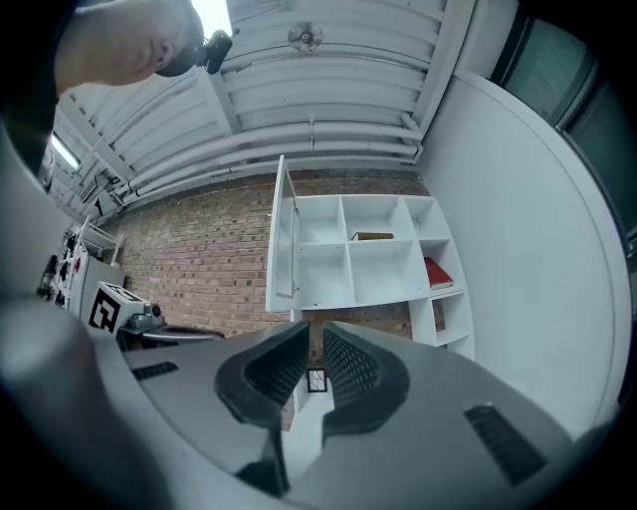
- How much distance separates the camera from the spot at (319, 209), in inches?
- 39.2 inches
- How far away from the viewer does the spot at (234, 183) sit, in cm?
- 140.0 centimeters
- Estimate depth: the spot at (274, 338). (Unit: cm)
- 8.2 centimeters
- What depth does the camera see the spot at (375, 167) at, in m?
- 1.427 meters
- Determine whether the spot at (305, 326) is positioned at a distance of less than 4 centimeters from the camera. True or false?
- false
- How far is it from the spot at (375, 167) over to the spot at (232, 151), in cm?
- 148.8 centimeters
